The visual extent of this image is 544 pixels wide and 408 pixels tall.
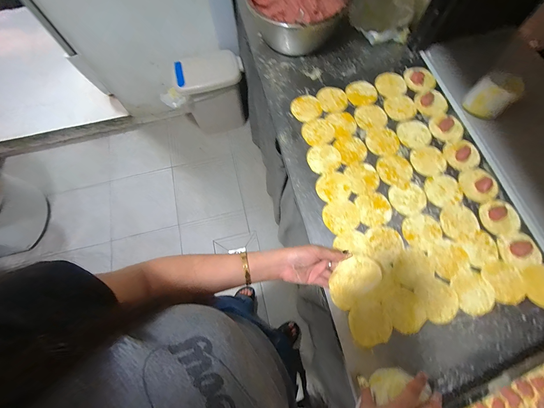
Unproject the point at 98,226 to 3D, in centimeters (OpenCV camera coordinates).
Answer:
(-98.2, 13.0, 136.7)

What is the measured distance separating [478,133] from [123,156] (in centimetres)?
186.2

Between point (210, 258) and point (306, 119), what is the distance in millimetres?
461

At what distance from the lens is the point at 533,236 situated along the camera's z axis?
0.54 m

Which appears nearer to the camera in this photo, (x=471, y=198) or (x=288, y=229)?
(x=471, y=198)

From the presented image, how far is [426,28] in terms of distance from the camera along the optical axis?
691 millimetres

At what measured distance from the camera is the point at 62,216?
1365 millimetres

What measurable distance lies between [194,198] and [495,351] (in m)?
1.39

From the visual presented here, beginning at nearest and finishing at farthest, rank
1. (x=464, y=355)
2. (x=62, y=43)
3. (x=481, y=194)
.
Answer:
(x=464, y=355) → (x=481, y=194) → (x=62, y=43)

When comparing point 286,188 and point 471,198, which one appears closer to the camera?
point 471,198

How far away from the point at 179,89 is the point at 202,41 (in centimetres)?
72.6

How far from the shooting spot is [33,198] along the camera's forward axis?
1405 mm

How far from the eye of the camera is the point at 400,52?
715 millimetres

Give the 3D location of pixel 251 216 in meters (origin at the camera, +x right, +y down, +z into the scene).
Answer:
(-0.117, 0.076, 1.403)

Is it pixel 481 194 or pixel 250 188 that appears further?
pixel 250 188

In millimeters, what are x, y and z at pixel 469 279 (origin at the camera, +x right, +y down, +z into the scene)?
(415, 158, 507)

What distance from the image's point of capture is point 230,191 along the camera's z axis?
147.3cm

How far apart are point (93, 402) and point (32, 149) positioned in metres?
2.09

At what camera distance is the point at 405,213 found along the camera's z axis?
0.56m

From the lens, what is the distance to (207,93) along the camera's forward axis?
129.0 cm

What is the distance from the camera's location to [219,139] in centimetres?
154.6

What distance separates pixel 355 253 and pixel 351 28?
0.66 metres

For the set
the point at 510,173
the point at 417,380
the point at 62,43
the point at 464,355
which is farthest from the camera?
the point at 62,43
